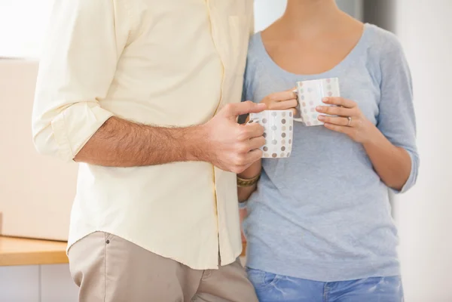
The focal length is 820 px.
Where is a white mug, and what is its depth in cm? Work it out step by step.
Position in the image: (276, 132)
Edges: (270, 110), (282, 157)
Span in the image = √((282 - 270)² + (157 - 110)²) = 49 px
Actual span ≈ 9.6 cm
Distance from the camera = focal length × actual span / span in the image = 820 × 9.6 / 49 = 160.7 cm
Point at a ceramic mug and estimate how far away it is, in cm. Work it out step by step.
Position in the image: (314, 98)
Edges: (298, 121), (331, 78)
Span in the image = √((331 - 298)² + (121 - 78)²) = 54 px
Actual span ≈ 11.0 cm
Distance from the camera = focal length × actual span / span in the image = 820 × 11.0 / 54 = 167.0 cm
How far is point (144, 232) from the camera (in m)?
1.60
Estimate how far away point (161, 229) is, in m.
1.62
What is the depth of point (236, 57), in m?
1.77
